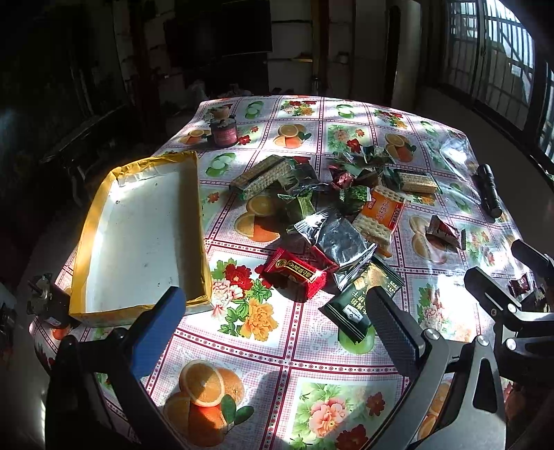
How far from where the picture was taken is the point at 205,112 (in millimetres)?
570

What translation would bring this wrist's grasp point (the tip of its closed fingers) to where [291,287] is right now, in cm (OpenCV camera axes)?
(1.8, 2.8, 9.2)

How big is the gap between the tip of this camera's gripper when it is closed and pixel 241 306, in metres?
0.096

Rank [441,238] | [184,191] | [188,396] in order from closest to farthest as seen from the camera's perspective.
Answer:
[188,396] → [441,238] → [184,191]

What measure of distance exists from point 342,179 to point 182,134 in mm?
443

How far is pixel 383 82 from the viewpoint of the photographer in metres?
1.520

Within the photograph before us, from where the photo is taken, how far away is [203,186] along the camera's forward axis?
0.347 meters

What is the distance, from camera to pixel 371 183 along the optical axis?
280 mm

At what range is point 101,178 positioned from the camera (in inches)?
40.88

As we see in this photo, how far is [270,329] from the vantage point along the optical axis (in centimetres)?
19.1

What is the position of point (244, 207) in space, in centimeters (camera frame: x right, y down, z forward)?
(-4.4, -3.0, 30.7)

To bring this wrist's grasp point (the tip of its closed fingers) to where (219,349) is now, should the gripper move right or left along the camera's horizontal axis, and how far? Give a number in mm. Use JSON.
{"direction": "left", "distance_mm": 53}

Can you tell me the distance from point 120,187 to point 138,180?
43 millimetres

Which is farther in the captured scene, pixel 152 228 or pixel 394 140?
pixel 394 140

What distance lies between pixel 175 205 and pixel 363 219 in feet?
0.915

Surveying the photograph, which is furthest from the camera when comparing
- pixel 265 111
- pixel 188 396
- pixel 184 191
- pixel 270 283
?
pixel 265 111

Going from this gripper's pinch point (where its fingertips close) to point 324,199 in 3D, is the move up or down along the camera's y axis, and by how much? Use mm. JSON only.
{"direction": "up", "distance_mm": 74}

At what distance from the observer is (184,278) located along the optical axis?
0.749 ft

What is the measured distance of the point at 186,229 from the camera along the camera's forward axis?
27.9 centimetres

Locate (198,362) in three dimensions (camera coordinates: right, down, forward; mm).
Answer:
(-73, 129, 167)

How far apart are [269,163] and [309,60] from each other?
219.5cm

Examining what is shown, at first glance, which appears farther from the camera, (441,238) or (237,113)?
(237,113)

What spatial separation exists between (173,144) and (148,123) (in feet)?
3.968

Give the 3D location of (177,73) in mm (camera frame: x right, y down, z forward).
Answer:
(-1196, -1904, 1903)

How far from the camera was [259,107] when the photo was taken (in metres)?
0.521

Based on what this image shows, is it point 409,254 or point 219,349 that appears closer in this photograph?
point 219,349

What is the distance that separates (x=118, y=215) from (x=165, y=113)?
242.9 centimetres
